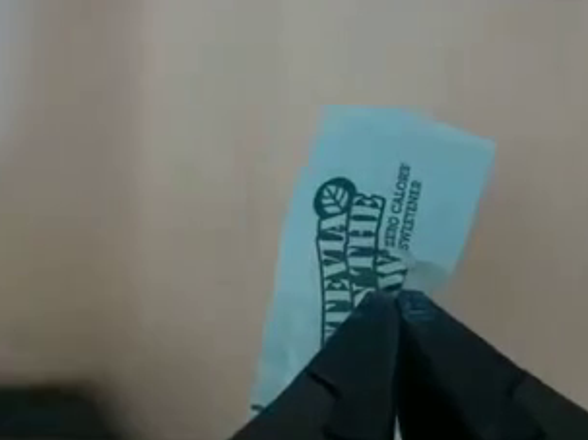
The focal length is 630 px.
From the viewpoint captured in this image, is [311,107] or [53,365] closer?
[311,107]

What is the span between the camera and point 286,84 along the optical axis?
192 millimetres

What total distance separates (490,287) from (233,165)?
85mm

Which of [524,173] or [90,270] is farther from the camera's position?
[90,270]

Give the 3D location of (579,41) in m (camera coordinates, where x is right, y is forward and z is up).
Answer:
(0.078, 0.167, 0.049)

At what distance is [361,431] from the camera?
0.061 meters

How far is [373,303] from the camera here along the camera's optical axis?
0.099m

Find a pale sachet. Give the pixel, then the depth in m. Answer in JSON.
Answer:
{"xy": [367, 252], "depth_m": 0.127}

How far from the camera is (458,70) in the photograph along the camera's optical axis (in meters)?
0.177

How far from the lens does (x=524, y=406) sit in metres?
0.066

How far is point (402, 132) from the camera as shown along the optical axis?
127 mm

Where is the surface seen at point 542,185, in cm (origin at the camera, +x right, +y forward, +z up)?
(6.9, 17.0, 1.0)

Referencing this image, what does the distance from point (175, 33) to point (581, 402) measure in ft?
0.537

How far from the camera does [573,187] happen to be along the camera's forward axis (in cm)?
16.8

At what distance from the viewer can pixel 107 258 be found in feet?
0.694

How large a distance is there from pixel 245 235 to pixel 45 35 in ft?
0.330

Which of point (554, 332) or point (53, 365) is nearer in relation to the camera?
point (554, 332)

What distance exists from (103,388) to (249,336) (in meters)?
0.056
